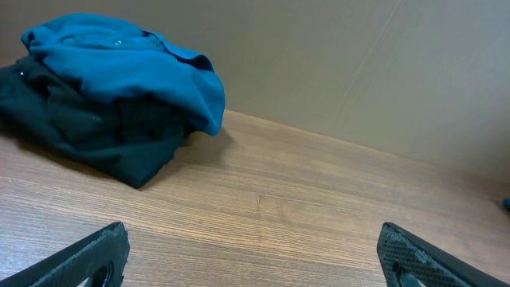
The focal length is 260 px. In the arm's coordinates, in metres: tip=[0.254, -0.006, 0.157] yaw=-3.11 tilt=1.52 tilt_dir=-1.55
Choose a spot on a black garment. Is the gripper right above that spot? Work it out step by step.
Black garment: at (121, 135)
Where the gripper would land: below the image
Gap right in the image ≈ -0.139 m
Gap up in the image ≈ 0.220 m
Image right, in the arm's axes = (cos(yaw), sin(yaw)) = (cos(-3.11), sin(-3.11)) = (-1.000, -0.032)
Image up, in the arm's axes = (-sin(yaw), cos(yaw)) = (0.032, -1.000)
Move = gap right * image right + gap up * image up = -0.139 * (-1.000, -0.032) + 0.220 * (0.032, -1.000) = (0.146, -0.216) m
Target = tip + move = (0.254, -0.006) + (0.146, -0.216) = (0.400, -0.222) m
Length of the move = sqrt(0.146^2 + (-0.216)^2) = 0.261 m
Lined up (within 0.02 m)? 0.261 >= 0.02, so no
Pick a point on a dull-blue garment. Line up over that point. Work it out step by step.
Dull-blue garment: at (115, 60)
Where the gripper would land: below the image
Gap right in the image ≈ -0.170 m
Gap up in the image ≈ 0.262 m
Image right, in the arm's axes = (cos(yaw), sin(yaw)) = (cos(-3.11), sin(-3.11)) = (-1.000, -0.032)
Image up, in the arm's axes = (-sin(yaw), cos(yaw)) = (0.032, -1.000)
Move = gap right * image right + gap up * image up = -0.170 * (-1.000, -0.032) + 0.262 * (0.032, -1.000) = (0.178, -0.257) m
Target = tip + move = (0.254, -0.006) + (0.178, -0.257) = (0.432, -0.263) m
Length of the move = sqrt(0.178^2 + (-0.257)^2) = 0.313 m
Lined up to begin with (within 0.02 m)? 0.313 >= 0.02, so no
